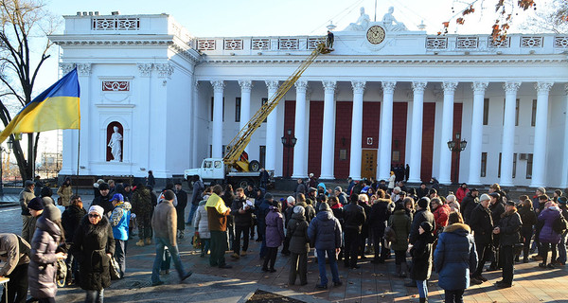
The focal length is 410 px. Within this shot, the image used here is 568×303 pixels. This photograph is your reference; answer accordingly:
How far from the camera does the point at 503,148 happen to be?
27906 mm

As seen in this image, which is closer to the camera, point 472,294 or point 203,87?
point 472,294

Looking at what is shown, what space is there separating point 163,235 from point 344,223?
13.5 ft

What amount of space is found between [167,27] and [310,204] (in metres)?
20.3

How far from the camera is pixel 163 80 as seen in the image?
26266mm

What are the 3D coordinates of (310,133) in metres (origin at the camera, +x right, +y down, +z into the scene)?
(2.14, -1.39, 32.53)

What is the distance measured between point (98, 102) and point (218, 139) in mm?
8344

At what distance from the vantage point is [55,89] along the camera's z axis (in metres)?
9.98

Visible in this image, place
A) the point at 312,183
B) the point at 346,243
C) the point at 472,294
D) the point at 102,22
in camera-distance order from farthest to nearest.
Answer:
the point at 102,22 → the point at 312,183 → the point at 346,243 → the point at 472,294

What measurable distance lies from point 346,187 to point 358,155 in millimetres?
3022

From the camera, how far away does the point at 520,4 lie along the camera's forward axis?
560 centimetres

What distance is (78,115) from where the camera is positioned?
32.7 feet

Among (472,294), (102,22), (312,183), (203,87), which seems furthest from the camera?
(203,87)

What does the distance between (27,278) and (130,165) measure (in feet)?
72.8

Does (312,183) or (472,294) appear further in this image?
(312,183)

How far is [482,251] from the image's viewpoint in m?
8.42

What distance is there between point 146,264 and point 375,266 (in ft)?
17.2

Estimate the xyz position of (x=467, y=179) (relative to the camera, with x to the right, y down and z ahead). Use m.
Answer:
(13.68, 2.08, 30.61)

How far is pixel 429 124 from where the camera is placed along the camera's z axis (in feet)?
104

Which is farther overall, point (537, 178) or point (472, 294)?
point (537, 178)

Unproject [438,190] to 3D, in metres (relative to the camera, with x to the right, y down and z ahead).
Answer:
(8.88, 2.25, 23.53)

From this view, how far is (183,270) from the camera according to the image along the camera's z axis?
25.3 feet

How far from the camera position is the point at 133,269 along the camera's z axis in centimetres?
871
